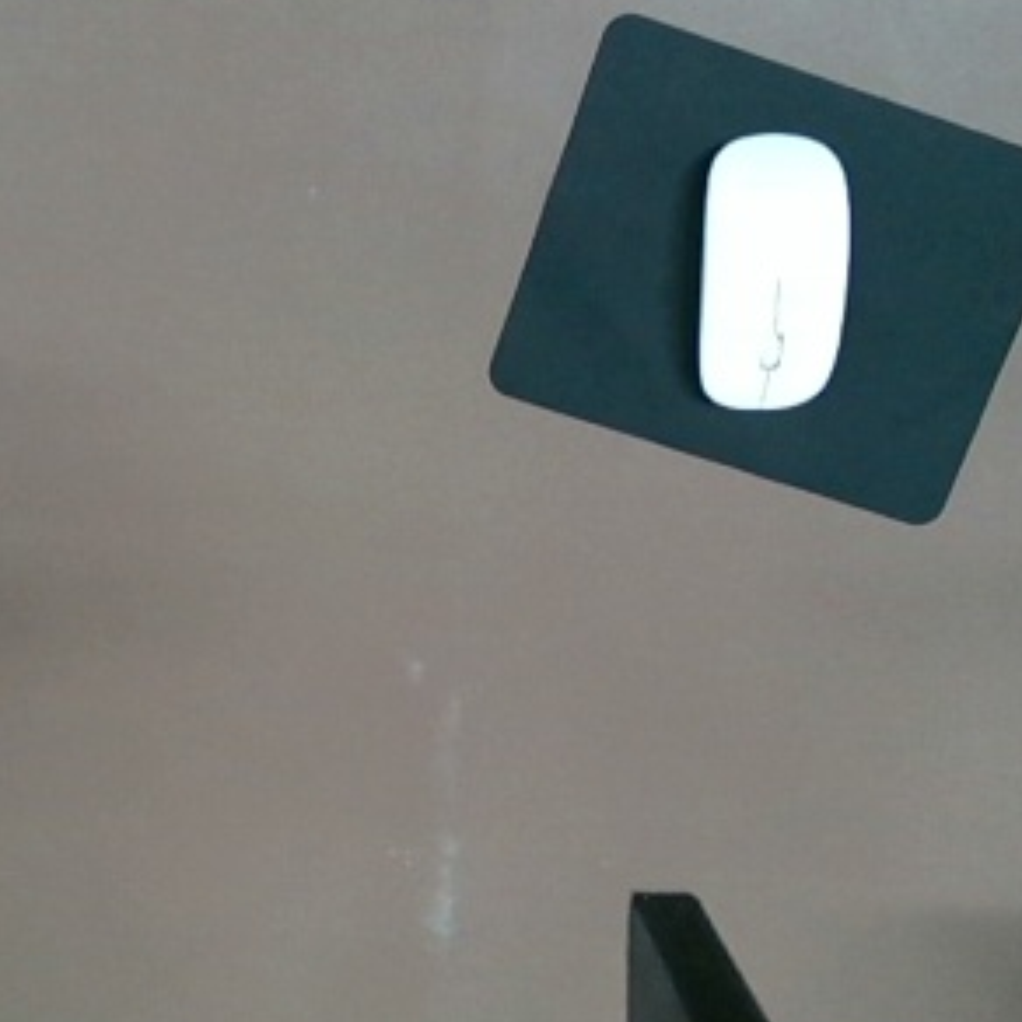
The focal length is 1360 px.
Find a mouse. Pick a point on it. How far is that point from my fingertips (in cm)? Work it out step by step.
Where the fingertips would meet: pixel (233, 923), depth ≈ 16.4 cm
Mouse: pixel (778, 201), depth ≈ 54.1 cm
Ahead = object depth - fingertip depth = 54.1 - 16.4 = 37.7 cm
Right of the fingertips ≈ 19.4 cm
Down from the fingertips ≈ -14.6 cm
Distance = √(ahead² + right² + down²) = √(37.7² + 19.4² + (-14.6)²) = 44.8 cm
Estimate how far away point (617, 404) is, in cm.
57.7
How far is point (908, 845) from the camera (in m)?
0.62
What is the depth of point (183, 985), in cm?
63.0
